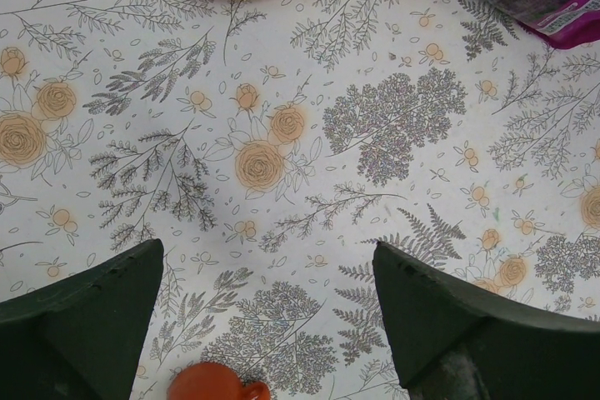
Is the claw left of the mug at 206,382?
no

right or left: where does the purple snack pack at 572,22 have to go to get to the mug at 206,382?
left

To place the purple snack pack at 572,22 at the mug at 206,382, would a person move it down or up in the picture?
down

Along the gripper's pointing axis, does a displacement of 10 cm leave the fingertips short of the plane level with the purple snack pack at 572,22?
yes

